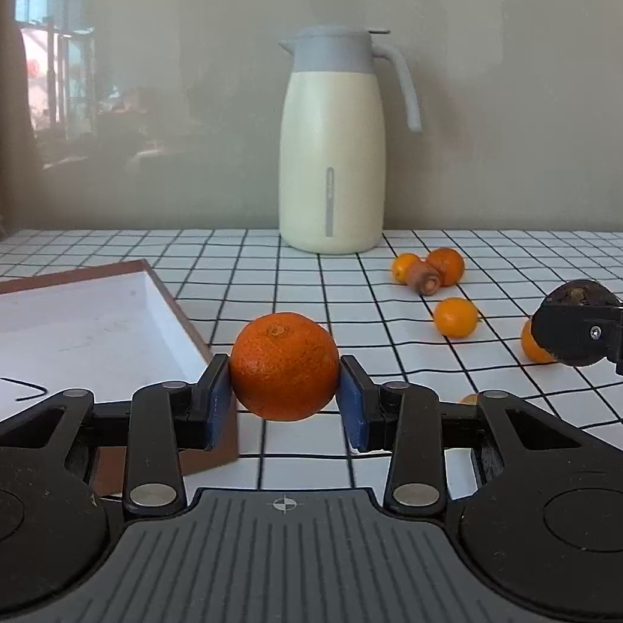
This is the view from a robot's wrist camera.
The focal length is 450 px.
camera-nearest of the open white-lined box located at (4, 342) and the big orange mandarin located at (284, 366):
The big orange mandarin
the big orange mandarin located at (284, 366) grip opening:
1.4 inches
proximity winner the cream thermos jug located at (332, 144) vs the dark fruit located at (586, 292):
The dark fruit
